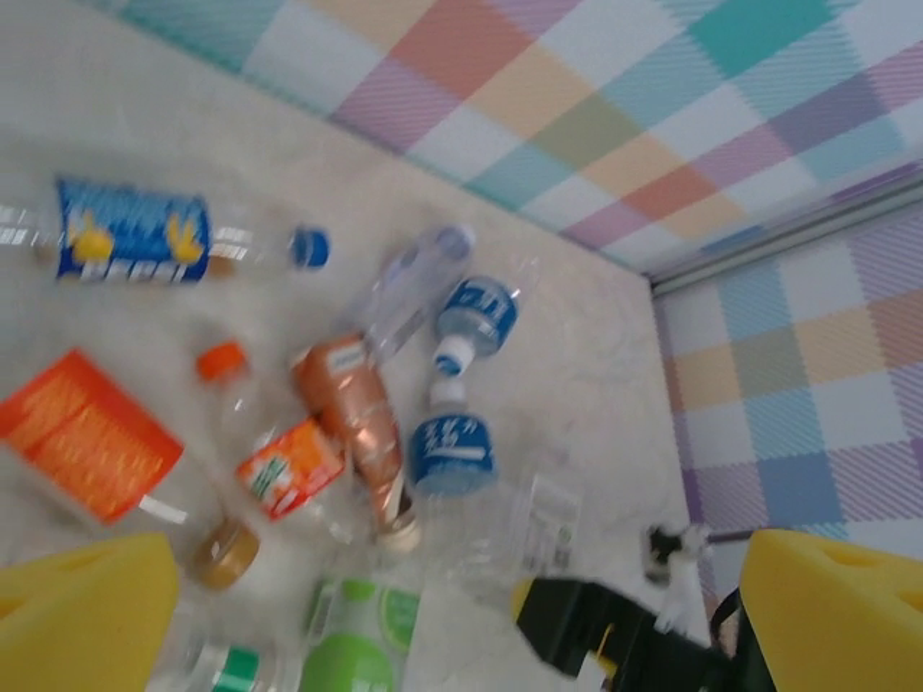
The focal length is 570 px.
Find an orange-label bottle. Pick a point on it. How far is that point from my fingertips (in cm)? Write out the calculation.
Where the fingertips would meet: at (458, 562), depth ≈ 9.3 cm
Orange-label bottle: at (72, 424), depth ≈ 26.4 cm
Forward = object depth - fingertip depth = 26.4 - 9.3 = 17.1 cm
Right of the fingertips ≈ -18.0 cm
Down from the fingertips ≈ 0.1 cm
Straight-line distance = √(forward² + right² + down²) = √(17.1² + (-18.0)² + 0.1²) = 24.8 cm
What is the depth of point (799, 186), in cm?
69.6
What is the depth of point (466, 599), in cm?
46.8
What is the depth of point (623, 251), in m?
0.825
